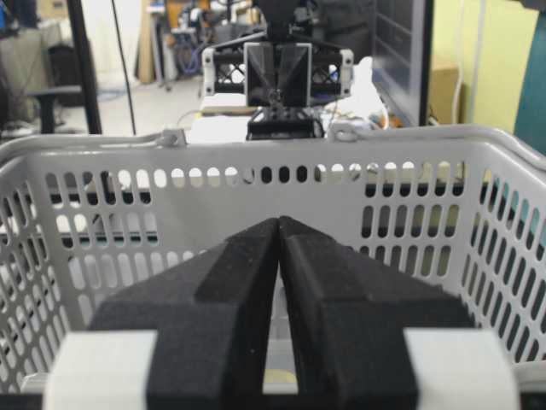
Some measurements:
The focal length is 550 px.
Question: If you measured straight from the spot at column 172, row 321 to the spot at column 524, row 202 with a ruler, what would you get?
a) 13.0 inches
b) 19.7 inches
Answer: a) 13.0 inches

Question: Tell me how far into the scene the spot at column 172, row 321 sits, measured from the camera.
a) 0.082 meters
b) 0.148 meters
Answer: a) 0.082 meters

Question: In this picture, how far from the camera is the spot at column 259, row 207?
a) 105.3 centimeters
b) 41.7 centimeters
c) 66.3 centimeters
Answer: b) 41.7 centimeters

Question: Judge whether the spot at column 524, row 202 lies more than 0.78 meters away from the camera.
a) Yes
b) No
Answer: b) No

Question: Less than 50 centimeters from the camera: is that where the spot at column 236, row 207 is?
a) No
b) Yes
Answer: b) Yes

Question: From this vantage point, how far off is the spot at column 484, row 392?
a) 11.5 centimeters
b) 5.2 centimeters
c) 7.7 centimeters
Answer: c) 7.7 centimeters

